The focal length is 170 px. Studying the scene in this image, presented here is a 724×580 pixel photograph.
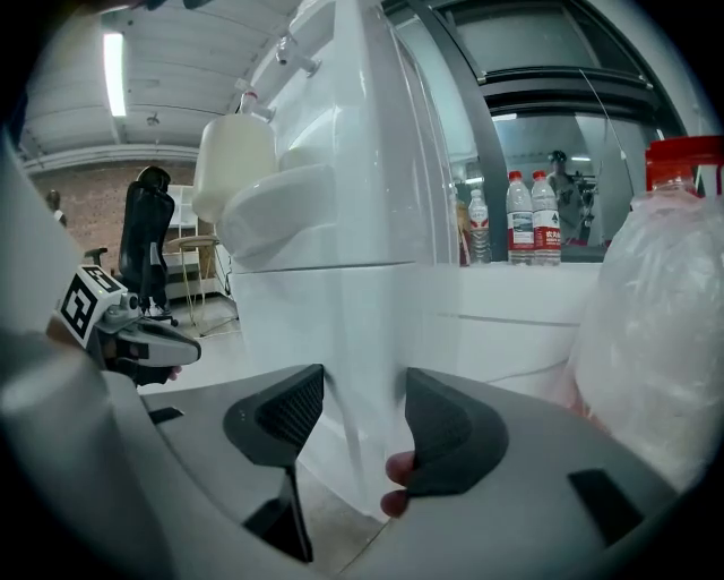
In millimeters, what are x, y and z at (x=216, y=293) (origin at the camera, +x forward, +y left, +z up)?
(2498, 2621, -186)

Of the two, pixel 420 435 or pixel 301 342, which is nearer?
pixel 420 435

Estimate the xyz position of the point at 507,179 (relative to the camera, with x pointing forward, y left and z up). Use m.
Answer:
(0.378, -0.431, 0.312)

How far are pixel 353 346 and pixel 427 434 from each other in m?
0.058

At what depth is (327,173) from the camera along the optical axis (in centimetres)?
8.3

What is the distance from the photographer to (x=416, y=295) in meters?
0.101

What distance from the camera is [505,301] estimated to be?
256mm

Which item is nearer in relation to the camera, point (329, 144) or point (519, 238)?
point (329, 144)

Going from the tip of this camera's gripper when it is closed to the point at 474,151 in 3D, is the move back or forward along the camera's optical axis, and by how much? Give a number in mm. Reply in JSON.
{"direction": "forward", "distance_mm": 359}

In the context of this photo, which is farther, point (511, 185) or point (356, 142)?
point (511, 185)

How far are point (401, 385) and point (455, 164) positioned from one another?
0.750m

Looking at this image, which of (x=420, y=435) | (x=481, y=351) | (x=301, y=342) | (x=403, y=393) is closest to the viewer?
(x=420, y=435)

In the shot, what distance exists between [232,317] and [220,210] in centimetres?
159.2

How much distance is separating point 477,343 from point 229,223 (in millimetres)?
410

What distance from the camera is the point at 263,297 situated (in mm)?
135

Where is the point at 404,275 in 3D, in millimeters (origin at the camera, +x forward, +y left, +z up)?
(90, -22, 4)

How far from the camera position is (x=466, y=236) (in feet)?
1.092

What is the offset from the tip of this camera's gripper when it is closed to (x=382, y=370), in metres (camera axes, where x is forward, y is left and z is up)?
(-0.023, -0.017, 0.008)

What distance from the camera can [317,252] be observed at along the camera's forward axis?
99mm

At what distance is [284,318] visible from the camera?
0.119 meters

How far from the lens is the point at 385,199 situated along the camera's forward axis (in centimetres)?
7.5

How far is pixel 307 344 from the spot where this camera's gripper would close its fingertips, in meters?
0.033

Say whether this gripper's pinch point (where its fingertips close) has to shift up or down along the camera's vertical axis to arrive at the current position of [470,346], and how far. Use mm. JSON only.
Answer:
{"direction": "down", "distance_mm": 70}

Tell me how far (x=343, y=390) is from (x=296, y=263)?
8.7cm

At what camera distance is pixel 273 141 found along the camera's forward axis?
0.134 meters

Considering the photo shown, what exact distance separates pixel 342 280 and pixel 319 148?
81 mm

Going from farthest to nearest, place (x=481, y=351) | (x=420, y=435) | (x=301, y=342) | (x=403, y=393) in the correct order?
(x=481, y=351) → (x=301, y=342) → (x=403, y=393) → (x=420, y=435)
